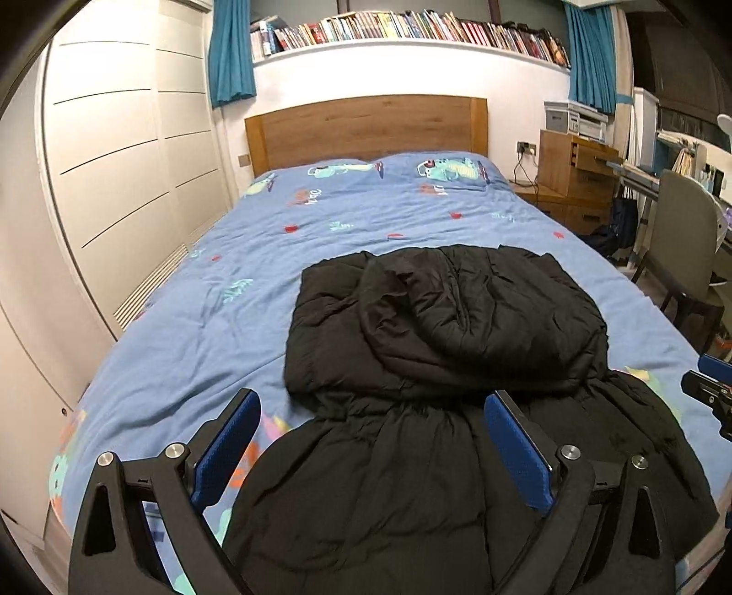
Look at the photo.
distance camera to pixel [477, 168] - 4 ft
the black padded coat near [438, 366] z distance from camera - 1 ft
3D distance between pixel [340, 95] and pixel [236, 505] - 6 ft
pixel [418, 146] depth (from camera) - 5 ft
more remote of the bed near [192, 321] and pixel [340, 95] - pixel [340, 95]
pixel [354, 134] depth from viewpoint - 5 ft
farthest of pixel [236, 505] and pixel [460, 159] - pixel [460, 159]
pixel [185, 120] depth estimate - 4 ft
